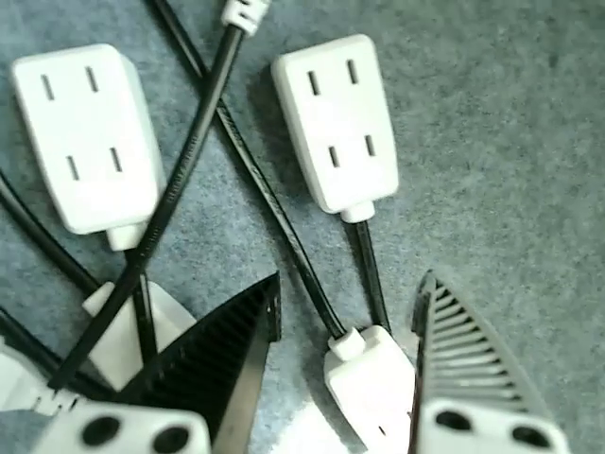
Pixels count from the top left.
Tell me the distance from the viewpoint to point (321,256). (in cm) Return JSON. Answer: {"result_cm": 16.2}
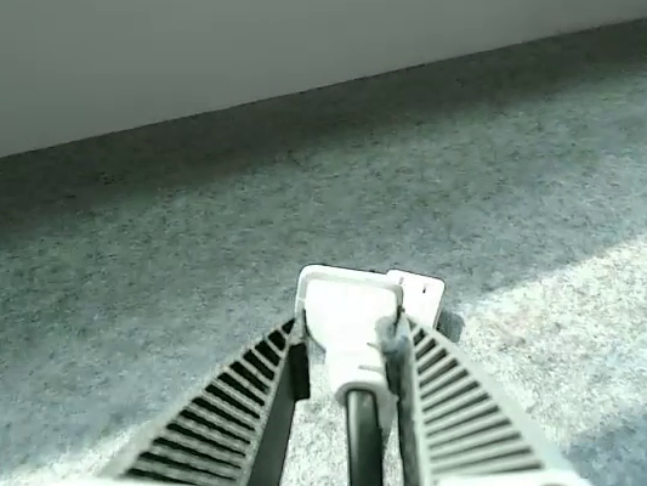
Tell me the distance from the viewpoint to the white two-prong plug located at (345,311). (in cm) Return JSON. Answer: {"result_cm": 12.0}
